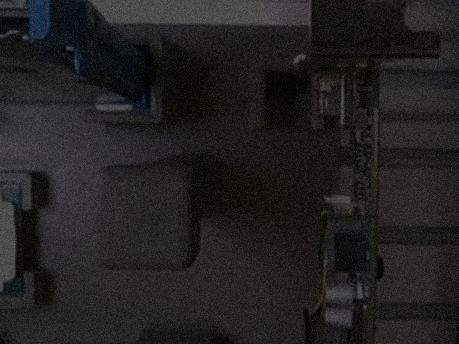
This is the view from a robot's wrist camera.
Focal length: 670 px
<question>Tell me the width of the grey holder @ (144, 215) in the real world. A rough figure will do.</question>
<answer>about 3cm</answer>
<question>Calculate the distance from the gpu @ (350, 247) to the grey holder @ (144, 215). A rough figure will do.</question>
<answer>about 6cm</answer>
